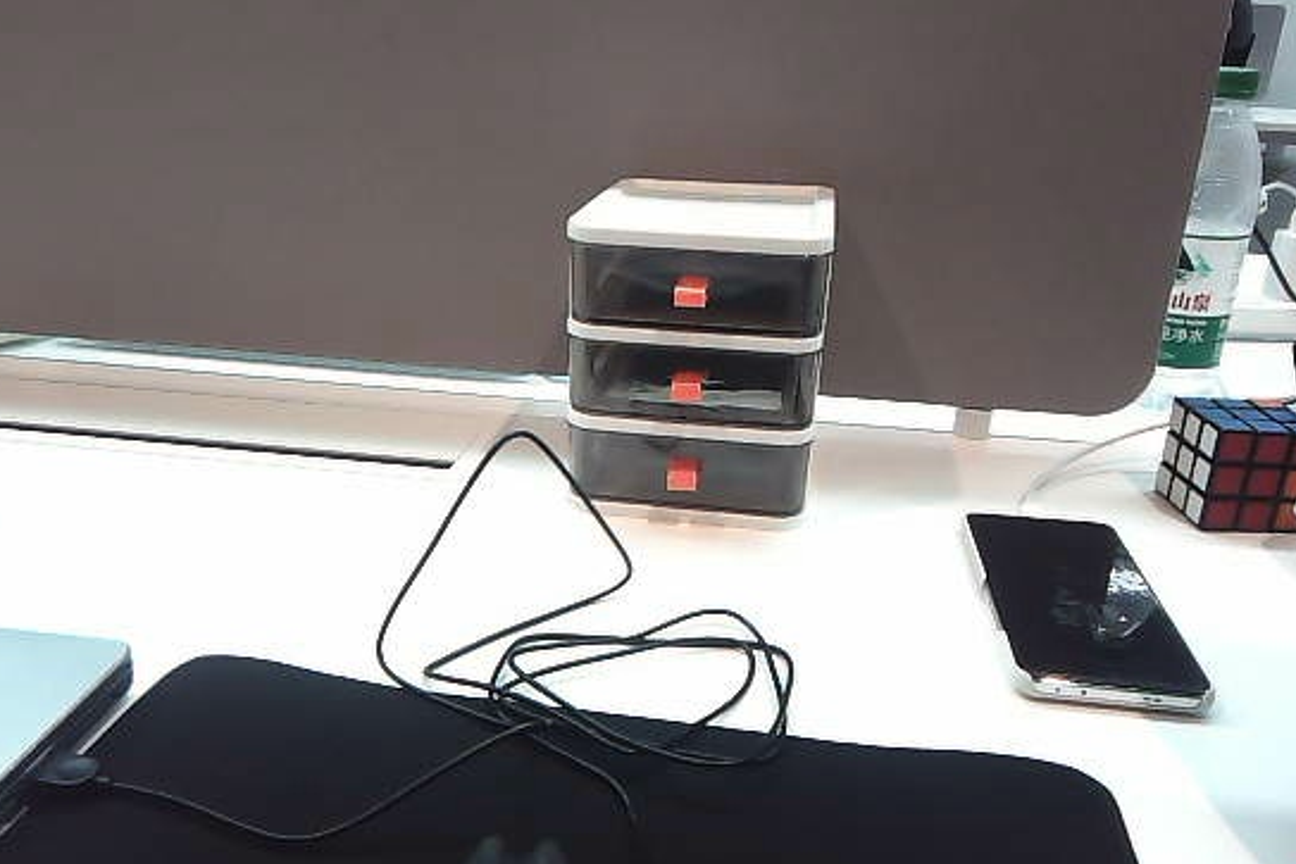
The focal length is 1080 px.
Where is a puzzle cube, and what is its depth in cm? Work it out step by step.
Pixel: (1235, 465)
Opposite edges: (1234, 401), (1234, 531)
Span in the image = 531 - 401 = 130 px
Physical span ≈ 7.0 cm
Depth = focal length × physical span / span in the image = 1080 × 7.0 / 130 = 58.2 cm
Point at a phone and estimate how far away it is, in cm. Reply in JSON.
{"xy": [1087, 610], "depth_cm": 48.3}
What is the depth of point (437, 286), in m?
0.728
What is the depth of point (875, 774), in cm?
38.2
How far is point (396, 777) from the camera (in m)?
0.375
